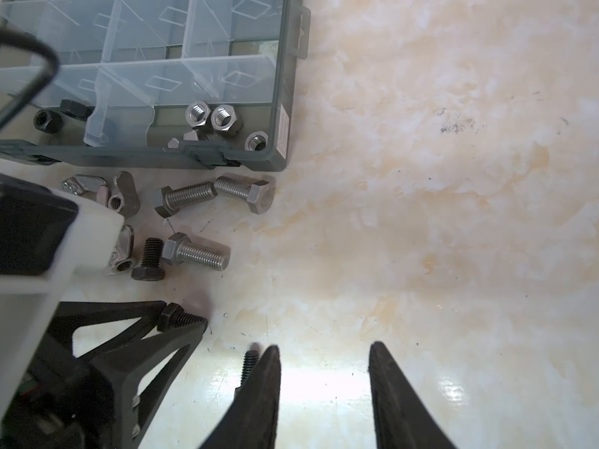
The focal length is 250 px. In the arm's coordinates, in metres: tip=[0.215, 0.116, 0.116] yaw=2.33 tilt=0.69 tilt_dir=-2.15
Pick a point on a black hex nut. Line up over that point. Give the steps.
Black hex nut: pixel (48, 122)
Spot straight below the gripper: (354, 316)
Offset right in the picture ≈ -0.317 m
Offset up in the picture ≈ 0.173 m
Picture right, in the arm's axes = (cos(yaw), sin(yaw)) = (cos(2.33), sin(2.33)) = (-0.688, 0.725)
Picture up, in the arm's axes = (-sin(yaw), cos(yaw)) = (-0.725, -0.688)
Move = offset right × picture right + offset up × picture up = -0.317 × (-0.688, 0.725) + 0.173 × (-0.725, -0.688) = (0.093, -0.349) m
New position = tip + move = (0.215, 0.116) + (0.093, -0.349) = (0.308, -0.233) m
Distance to move = √(0.093² + (-0.349)²) = 0.361 m
Lined up before moving (within 0.02 m)? 0.361 ≥ 0.02, so no
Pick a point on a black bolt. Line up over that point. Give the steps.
Black bolt: pixel (148, 272)
Spot straight below the gripper: (354, 316)
Offset right in the picture ≈ -0.174 m
Offset up in the picture ≈ 0.030 m
Picture right, in the arm's axes = (cos(yaw), sin(yaw)) = (cos(2.33), sin(2.33)) = (-0.688, 0.725)
Picture up, in the arm's axes = (-sin(yaw), cos(yaw)) = (-0.725, -0.688)
Move = offset right × picture right + offset up × picture up = -0.174 × (-0.688, 0.725) + 0.030 × (-0.725, -0.688) = (0.098, -0.147) m
New position = tip + move = (0.215, 0.116) + (0.098, -0.147) = (0.313, -0.031) m
Distance to move = √(0.098² + (-0.147)²) = 0.177 m
Lined up before moving (within 0.02 m)? 0.177 ≥ 0.02, so no
